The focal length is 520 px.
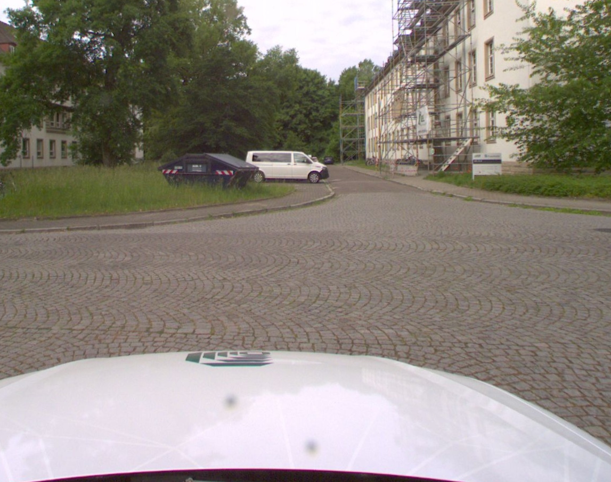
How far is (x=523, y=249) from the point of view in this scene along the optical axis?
8.68 metres

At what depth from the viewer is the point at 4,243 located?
8.92 metres

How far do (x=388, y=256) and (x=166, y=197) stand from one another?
9925 mm

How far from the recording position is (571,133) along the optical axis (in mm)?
18873

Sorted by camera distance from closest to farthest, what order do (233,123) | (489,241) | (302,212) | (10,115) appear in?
1. (489,241)
2. (302,212)
3. (10,115)
4. (233,123)

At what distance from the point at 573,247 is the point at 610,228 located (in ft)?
10.7

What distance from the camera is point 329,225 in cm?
1164

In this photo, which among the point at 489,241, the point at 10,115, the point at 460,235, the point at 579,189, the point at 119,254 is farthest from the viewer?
the point at 10,115

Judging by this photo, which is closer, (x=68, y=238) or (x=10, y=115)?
(x=68, y=238)

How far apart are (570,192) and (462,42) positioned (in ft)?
65.1

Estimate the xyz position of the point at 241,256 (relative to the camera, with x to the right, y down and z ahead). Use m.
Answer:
(-1.01, 0.22, 7.73)

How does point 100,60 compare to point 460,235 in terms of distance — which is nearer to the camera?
point 460,235

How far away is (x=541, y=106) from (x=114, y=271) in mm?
18107

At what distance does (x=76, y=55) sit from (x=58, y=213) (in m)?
20.0

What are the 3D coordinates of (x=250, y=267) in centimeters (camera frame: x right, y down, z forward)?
(-80, 34, 709)

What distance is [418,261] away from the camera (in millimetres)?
7714

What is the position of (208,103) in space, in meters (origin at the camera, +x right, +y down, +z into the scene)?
(-9.52, -13.00, 47.67)

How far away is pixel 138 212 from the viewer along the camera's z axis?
47.8ft

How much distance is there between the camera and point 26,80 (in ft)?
98.8

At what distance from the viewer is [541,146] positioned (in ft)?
69.8

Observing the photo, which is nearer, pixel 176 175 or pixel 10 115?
pixel 176 175

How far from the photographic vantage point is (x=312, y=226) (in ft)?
38.0

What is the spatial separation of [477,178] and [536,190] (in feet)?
28.0
